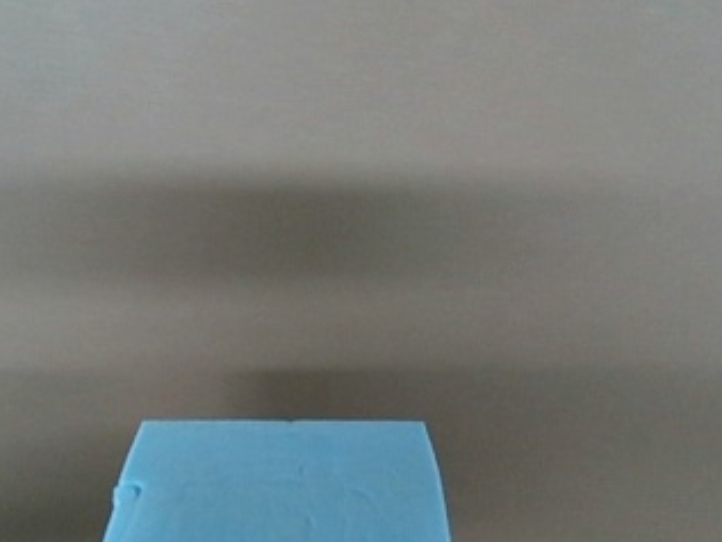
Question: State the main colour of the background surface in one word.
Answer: Grey

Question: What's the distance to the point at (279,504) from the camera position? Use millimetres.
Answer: 154

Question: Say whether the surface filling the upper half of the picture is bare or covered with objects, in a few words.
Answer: Bare, with no objects on it

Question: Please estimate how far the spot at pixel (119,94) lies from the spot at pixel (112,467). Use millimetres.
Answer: 112

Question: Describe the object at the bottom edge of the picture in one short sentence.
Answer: It is a light blue, flat-topped piece with sides that widen downward, possibly part of the gripper.

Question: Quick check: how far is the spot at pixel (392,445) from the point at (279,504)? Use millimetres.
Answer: 31

